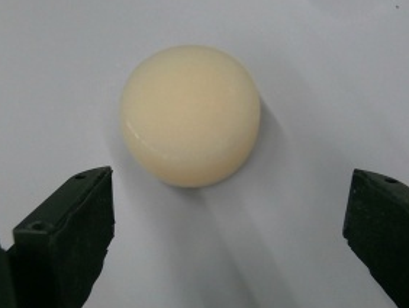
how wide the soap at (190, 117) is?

60 mm.

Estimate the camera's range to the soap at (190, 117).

128 mm.

